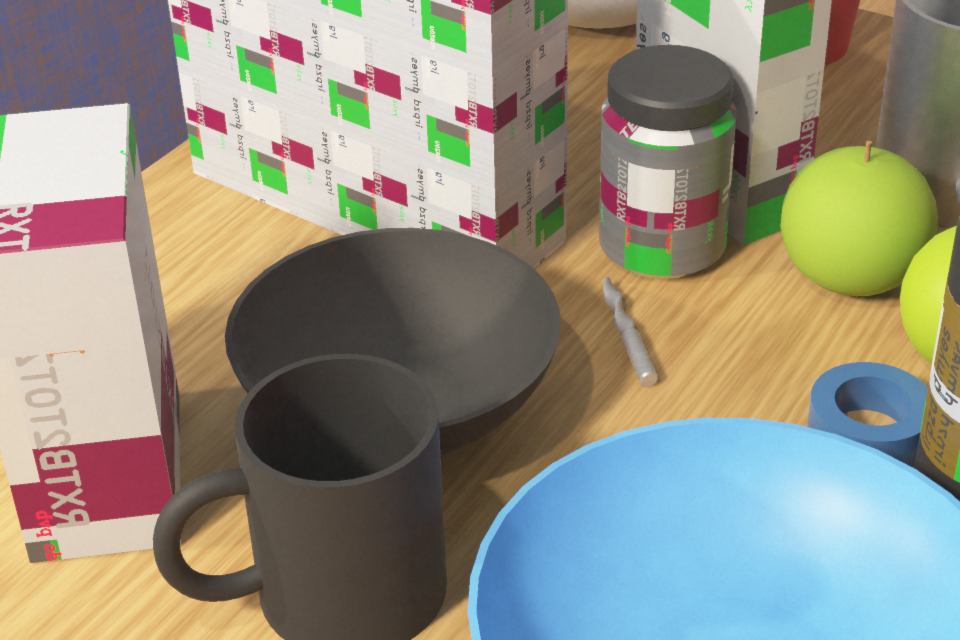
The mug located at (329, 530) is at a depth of 605 millimeters.
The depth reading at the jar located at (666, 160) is 783 millimeters.
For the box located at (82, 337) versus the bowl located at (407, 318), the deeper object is the bowl.
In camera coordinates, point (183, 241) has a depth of 866 millimeters.
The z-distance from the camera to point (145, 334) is 640 millimeters.
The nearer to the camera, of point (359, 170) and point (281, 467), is point (281, 467).
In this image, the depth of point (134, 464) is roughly 665 millimeters.
